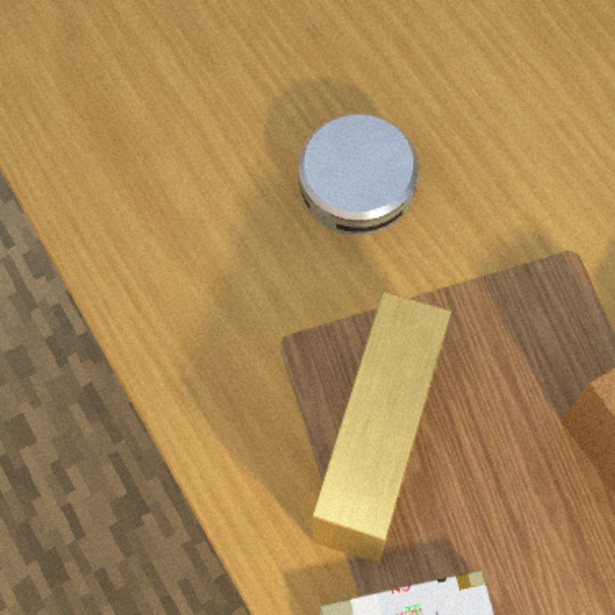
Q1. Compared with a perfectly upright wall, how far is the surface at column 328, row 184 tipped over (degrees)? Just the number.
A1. 90

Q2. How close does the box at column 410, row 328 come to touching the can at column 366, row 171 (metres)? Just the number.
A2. 0.078

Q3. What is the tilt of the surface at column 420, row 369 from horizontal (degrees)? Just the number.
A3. 0

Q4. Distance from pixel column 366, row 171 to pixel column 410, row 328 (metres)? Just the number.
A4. 0.154

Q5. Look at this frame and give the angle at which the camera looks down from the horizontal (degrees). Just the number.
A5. 70

